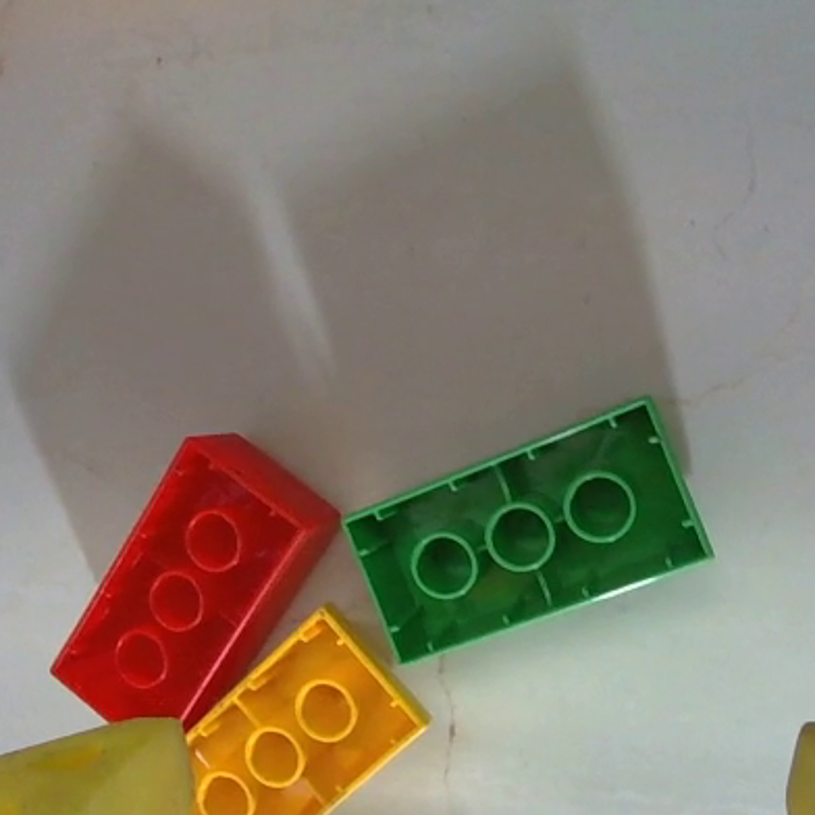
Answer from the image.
End to end, the green brick at 579,516 spans about 6.2 cm.
In reality, the green brick at 579,516 is 3.1 cm wide.
The vector from the yellow rectangular plastic brick at 321,714 to the green brick at 579,516 has a length of 6.8 cm.
